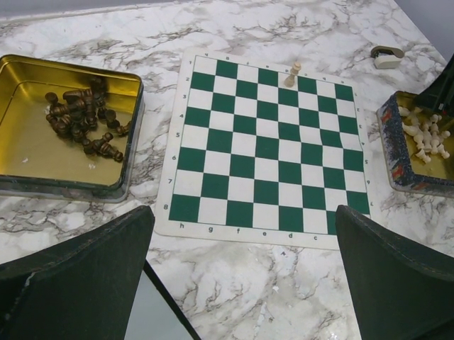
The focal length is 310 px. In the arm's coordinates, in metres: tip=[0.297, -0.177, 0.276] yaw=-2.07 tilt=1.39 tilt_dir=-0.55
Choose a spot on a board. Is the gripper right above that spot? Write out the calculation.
Board: at (267, 162)
Where the gripper would land: (200, 291)
Offset right in the image ≈ 0.085 m
Offset up in the image ≈ 0.187 m
Image right, in the arm's axes = (cos(yaw), sin(yaw)) = (cos(-2.07), sin(-2.07)) = (-0.479, -0.878)
Image up, in the arm's axes = (-sin(yaw), cos(yaw)) = (0.878, -0.479)
Move = offset right × image right + offset up × image up = 0.085 × (-0.479, -0.878) + 0.187 × (0.878, -0.479) = (0.123, -0.164) m
Target = tip + move = (0.297, -0.177) + (0.123, -0.164) = (0.420, -0.341) m
Distance to move = √(0.123² + (-0.164)²) = 0.205 m
Lined up (within 0.02 m)? 0.205 ≥ 0.02, so no
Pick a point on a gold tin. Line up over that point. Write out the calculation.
Gold tin: at (13, 159)
Where the gripper would land: (200, 291)
Offset right in the image ≈ -0.243 m
Offset up in the image ≈ 0.148 m
Image right, in the arm's axes = (cos(yaw), sin(yaw)) = (cos(-2.07), sin(-2.07)) = (-0.479, -0.878)
Image up, in the arm's axes = (-sin(yaw), cos(yaw)) = (0.878, -0.479)
Move = offset right × image right + offset up × image up = -0.243 × (-0.479, -0.878) + 0.148 × (0.878, -0.479) = (0.246, 0.142) m
Target = tip + move = (0.297, -0.177) + (0.246, 0.142) = (0.543, -0.035) m
Distance to move = √(0.246² + 0.142²) = 0.284 m
Lined up already (within 0.02 m)? 0.284 ≥ 0.02, so no
